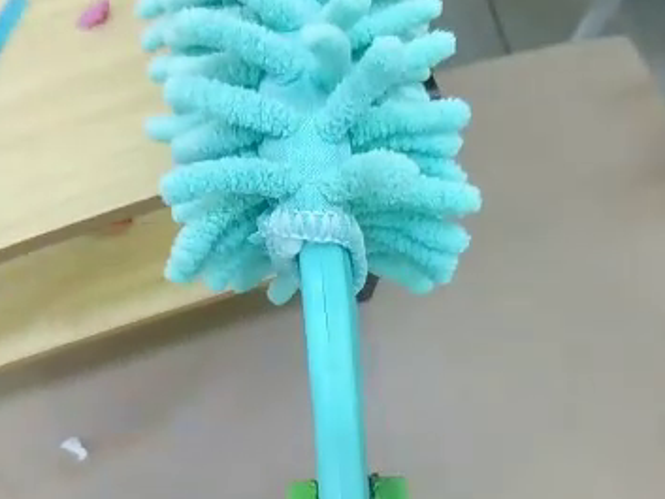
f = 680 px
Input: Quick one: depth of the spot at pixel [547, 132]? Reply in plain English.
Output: In camera coordinates, the spot at pixel [547, 132] has a depth of 68.0 centimeters.
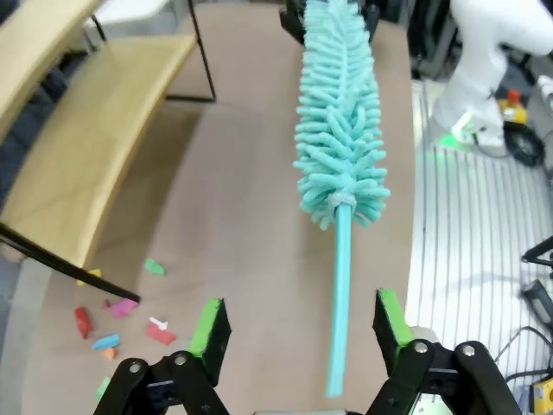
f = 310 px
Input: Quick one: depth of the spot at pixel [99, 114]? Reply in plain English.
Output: In camera coordinates, the spot at pixel [99, 114] has a depth of 38.5 centimeters.
